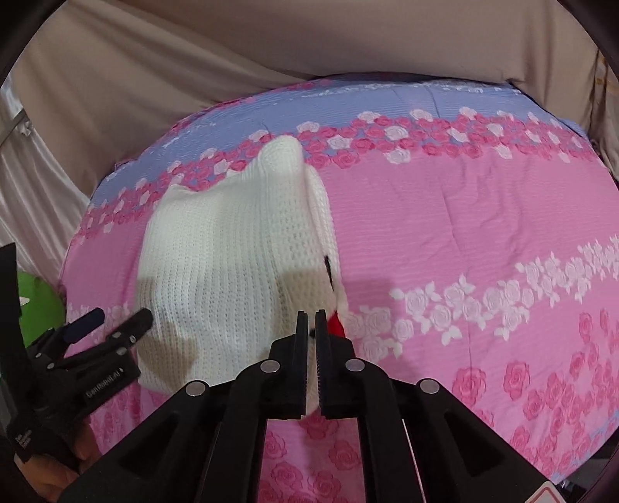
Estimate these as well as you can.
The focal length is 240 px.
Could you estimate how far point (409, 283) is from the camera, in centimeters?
21.6
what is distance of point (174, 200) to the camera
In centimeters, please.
25.0
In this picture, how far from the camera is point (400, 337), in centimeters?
19.8
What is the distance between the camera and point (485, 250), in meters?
0.208
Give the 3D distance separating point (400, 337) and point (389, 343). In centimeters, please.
1.1
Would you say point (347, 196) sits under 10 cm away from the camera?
no
